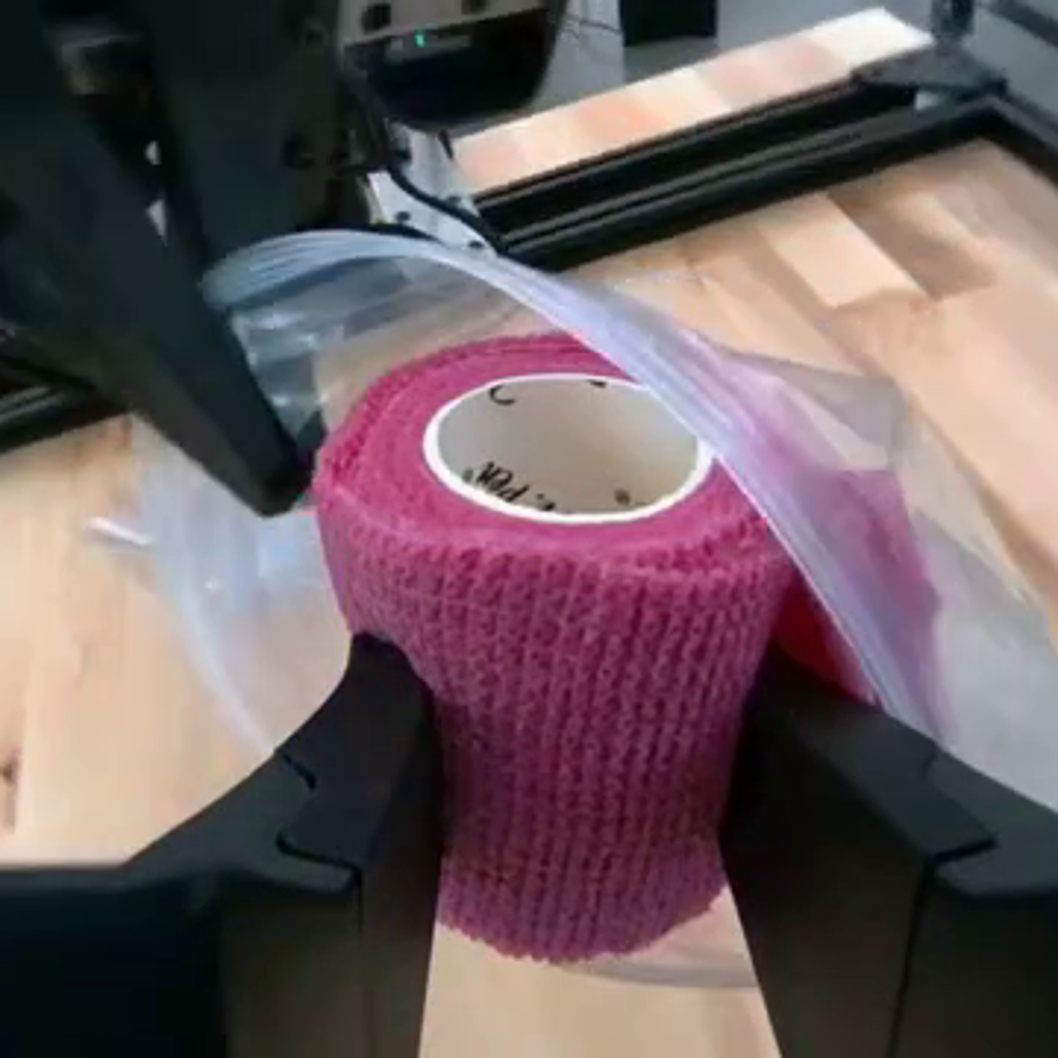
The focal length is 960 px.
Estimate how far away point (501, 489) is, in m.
0.110
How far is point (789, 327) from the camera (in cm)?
45.2
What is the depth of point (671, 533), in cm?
8.2
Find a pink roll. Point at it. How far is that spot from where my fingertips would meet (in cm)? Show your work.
Where the fingertips would meet: pixel (571, 688), depth ≈ 10.9 cm
Pink roll: pixel (580, 633), depth ≈ 8.0 cm
Forward = object depth - fingertip depth = 8.0 - 10.9 = -2.9 cm
Right of the fingertips ≈ -0.2 cm
Down from the fingertips ≈ -1.0 cm
Straight-line distance = √(forward² + right² + down²) = √((-2.9)² + (-0.2)² + (-1.0)²) = 3.1 cm
